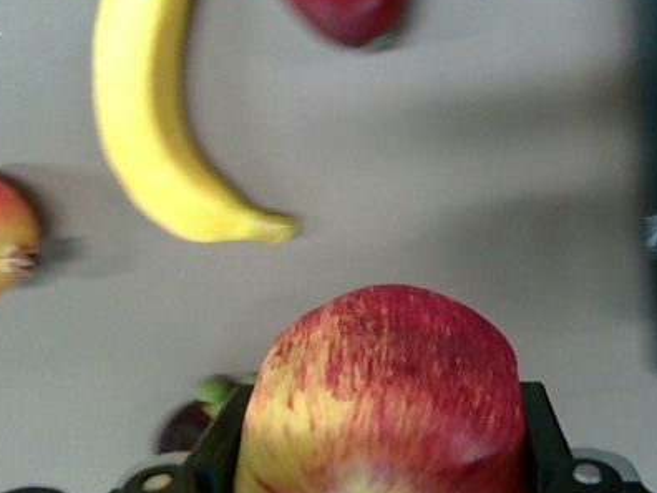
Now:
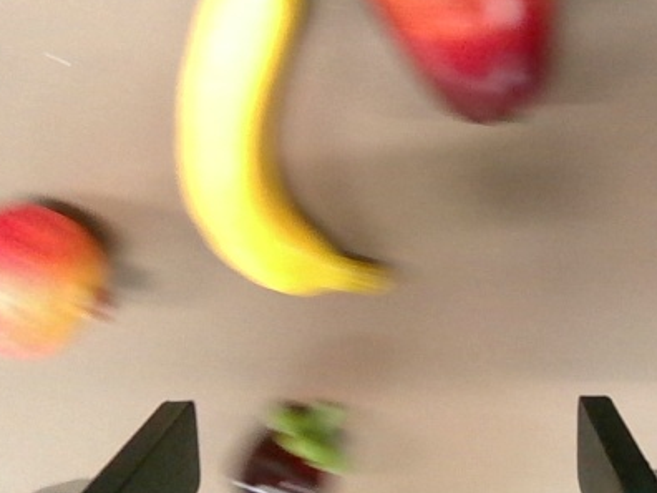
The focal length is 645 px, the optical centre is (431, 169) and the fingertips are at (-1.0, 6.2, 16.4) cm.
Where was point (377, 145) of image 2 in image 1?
[274, 90]
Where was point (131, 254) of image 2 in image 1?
[66, 224]
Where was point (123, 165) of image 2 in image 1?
[56, 132]
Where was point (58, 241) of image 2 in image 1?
out of view
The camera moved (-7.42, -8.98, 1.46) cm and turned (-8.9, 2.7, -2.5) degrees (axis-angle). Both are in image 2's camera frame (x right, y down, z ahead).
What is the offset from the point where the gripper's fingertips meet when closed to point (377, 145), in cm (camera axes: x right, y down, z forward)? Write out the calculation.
Same point in image 1: (274, 90)
Lens distortion: small
Corrected for the turn = (274, 90) rotated by (8.9, -2.7, 2.5) degrees = (242, -24)
Disparity in y = -24 - 145 = -169 px
Pixels from centre = -24 - 169 = -193 px
Depth = (focal length * move down - pixels from centre * move ahead) / disparity = (645 * (-8.98) - (-193) * 1.46) / (-169) = (-5792.1 - (-281.78)) / (-169) = -5510.32 / (-169) = 32.6 cm
Right of the camera = (x - centre x) * depth / focal length = (377 - 431) * 32.6 / 645 = -2.7 cm
Down from the camera = (y - centre y) * depth / focal length = (145 - 169) * 32.6 / 645 = -1.2 cm
Offset = (right, down, depth) - fingertips = (-2.7, -1.2, 32.6) - (-1.0, 6.2, 16.4) = (-1.7, -7.4, 16.2) cm
Would the fingertips close on that exact spot? no
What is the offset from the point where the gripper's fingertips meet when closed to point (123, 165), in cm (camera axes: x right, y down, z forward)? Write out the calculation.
Same point in image 1: (56, 132)
Lens distortion: small
Corrected for the turn = (56, 132) rotated by (8.9, -2.7, 2.5) degrees = (9, 9)
Disparity in y = 9 - 165 = -156 px
Pixels from centre = 9 - 169 = -160 px
Depth = (focal length * move down - pixels from centre * move ahead) / disparity = (645 * (-8.98) - (-160) * 1.46) / (-156) = (-5792.1 - (-233.6)) / (-156) = -5558.5 / (-156) = 35.6 cm
Right of the camera = (x - centre x) * depth / focal length = (123 - 431) * 35.6 / 645 = -17.0 cm
Down from the camera = (y - centre y) * depth / focal length = (165 - 169) * 35.6 / 645 = -0.2 cm
Offset = (right, down, depth) - fingertips = (-17.0, -0.2, 35.6) - (-1.0, 6.2, 16.4) = (-16.0, -6.4, 19.2) cm
Would the fingertips close on that exact spot? no
